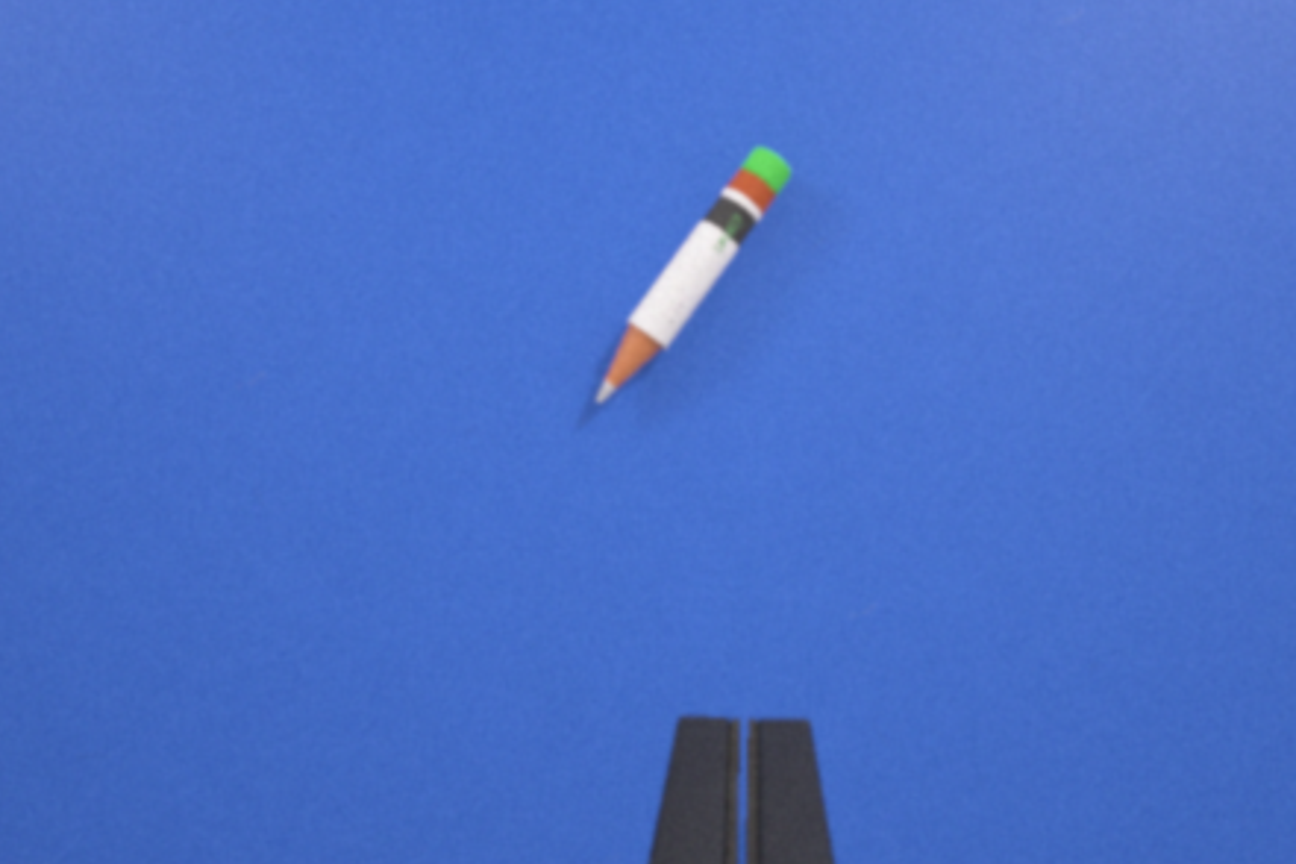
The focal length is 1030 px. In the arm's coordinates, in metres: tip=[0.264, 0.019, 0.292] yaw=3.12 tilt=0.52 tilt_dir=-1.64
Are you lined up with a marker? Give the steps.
Marker: at (697, 263)
Spot straight below the gripper: (727, 609)
Offset right in the image: about -0.014 m
Offset up in the image: about 0.119 m
Image right, in the arm's axes = (cos(yaw), sin(yaw)) = (cos(3.12), sin(3.12)) = (-1.000, 0.022)
Image up, in the arm's axes = (-sin(yaw), cos(yaw)) = (-0.022, -1.000)
Move = offset right * image right + offset up * image up = -0.014 * (-1.000, 0.022) + 0.119 * (-0.022, -1.000) = (0.011, -0.119) m
Target = tip + move = (0.264, 0.019) + (0.011, -0.119) = (0.275, -0.100) m
Distance to move = sqrt(0.011^2 + (-0.119)^2) = 0.120 m
Lined up (within 0.02 m)? 0.120 >= 0.02, so no
